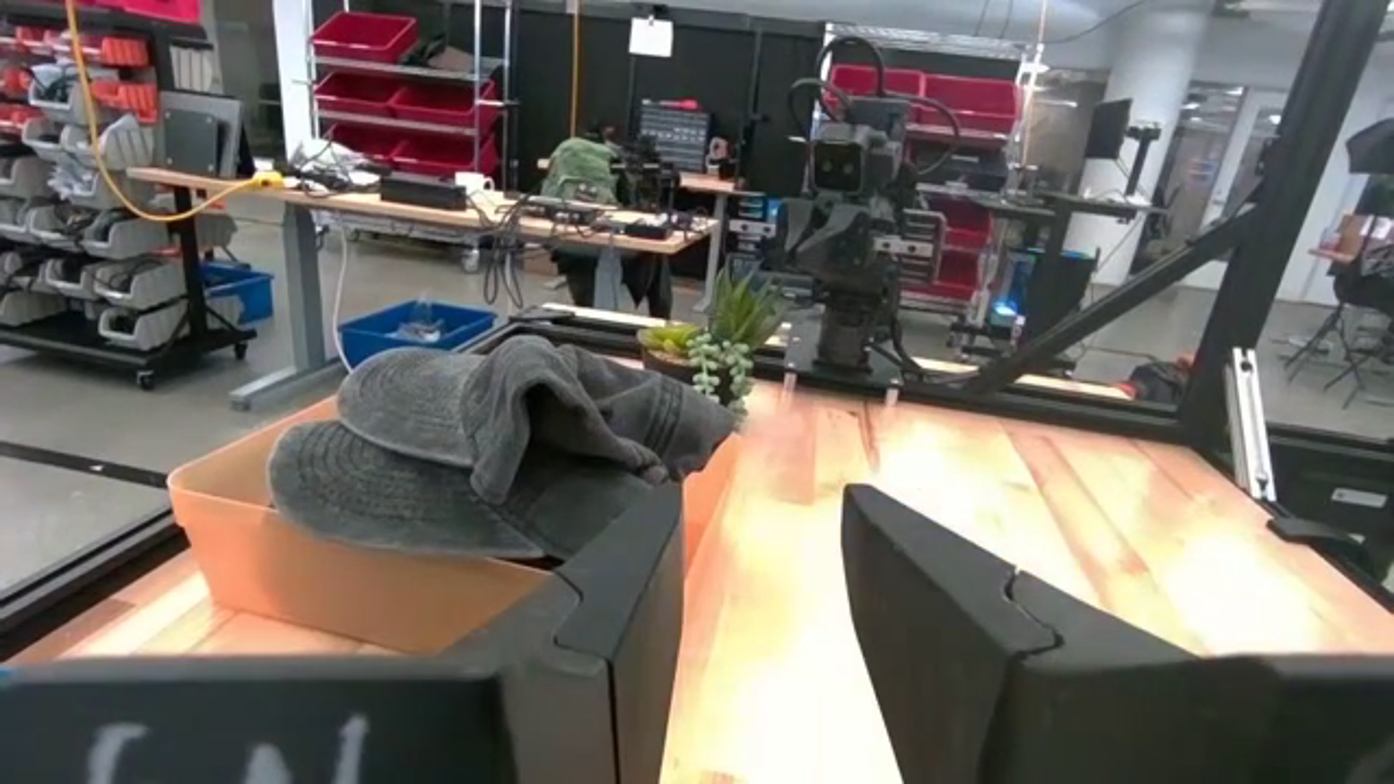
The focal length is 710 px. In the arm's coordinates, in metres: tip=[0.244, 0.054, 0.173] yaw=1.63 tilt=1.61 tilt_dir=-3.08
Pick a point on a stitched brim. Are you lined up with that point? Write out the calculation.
Stitched brim: at (404, 390)
Going straight down, the gripper lands: below the image
Error right in the image ~ -0.143 m
Error up in the image ~ 0.217 m
Image right, in the arm's axes = (cos(yaw), sin(yaw)) = (cos(1.63), sin(1.63)) = (-0.059, 0.998)
Image up, in the arm's axes = (-sin(yaw), cos(yaw)) = (-0.998, -0.059)
Move = error right * image right + error up * image up = -0.143 * (-0.059, 0.998) + 0.217 * (-0.998, -0.059) = (-0.208, -0.156) m
Goal = tip + move = (0.244, 0.054) + (-0.208, -0.156) = (0.036, -0.102) m
Length of the move = sqrt((-0.208)**2 + (-0.156)**2) = 0.260 m
Lined up (within 0.02 m)? 0.260 >= 0.02, so no
